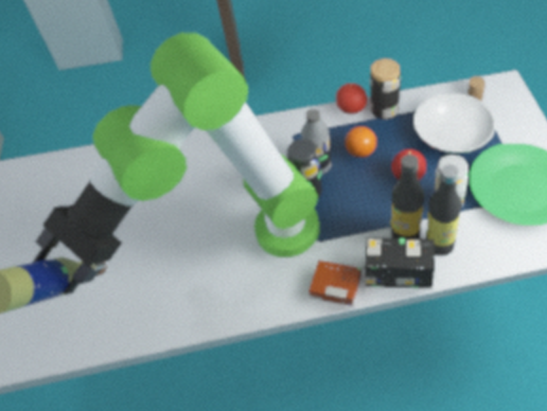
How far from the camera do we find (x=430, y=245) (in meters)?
1.145

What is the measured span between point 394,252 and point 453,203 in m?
0.145

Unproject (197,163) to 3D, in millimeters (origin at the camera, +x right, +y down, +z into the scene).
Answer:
(-168, -96, 1442)

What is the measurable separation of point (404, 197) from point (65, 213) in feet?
1.842

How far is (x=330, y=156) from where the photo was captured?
136.1cm

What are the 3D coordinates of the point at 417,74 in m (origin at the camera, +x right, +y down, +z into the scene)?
(0.655, -0.597, 2.762)

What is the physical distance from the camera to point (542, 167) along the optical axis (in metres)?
1.297

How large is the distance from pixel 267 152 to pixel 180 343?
39.7 centimetres

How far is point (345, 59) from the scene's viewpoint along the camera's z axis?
2.882 m

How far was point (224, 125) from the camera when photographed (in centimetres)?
94.2

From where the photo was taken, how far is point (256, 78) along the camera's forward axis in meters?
2.874

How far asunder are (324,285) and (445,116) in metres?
0.531

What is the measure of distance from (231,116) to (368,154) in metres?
0.526

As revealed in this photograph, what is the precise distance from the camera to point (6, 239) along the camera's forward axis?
4.533 ft

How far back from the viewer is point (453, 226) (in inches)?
44.56

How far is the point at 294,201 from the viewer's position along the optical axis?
1.141 m

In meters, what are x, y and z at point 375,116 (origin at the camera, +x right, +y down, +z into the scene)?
(0.241, -0.210, 1.449)
